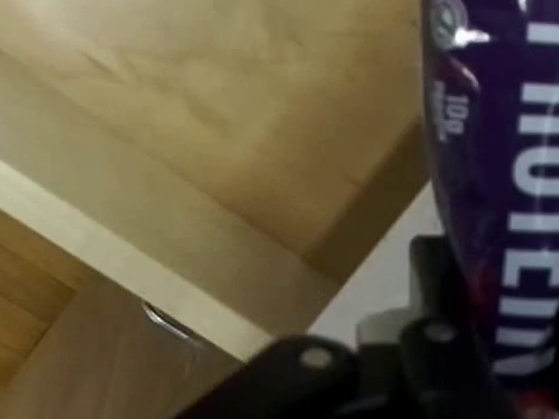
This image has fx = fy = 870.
Out of the purple bar at (546, 80) and pixel (146, 101), which one is the farther away? Format: JSON -> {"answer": "pixel (146, 101)"}
For pixel (52, 56) and pixel (42, 175), how much farther from the camera is the first (centimeters)? Format: JSON -> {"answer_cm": 6.8}
Looking at this photo, what's the depth of pixel (321, 106) (centimeters)? Format: JSON -> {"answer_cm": 34.0}
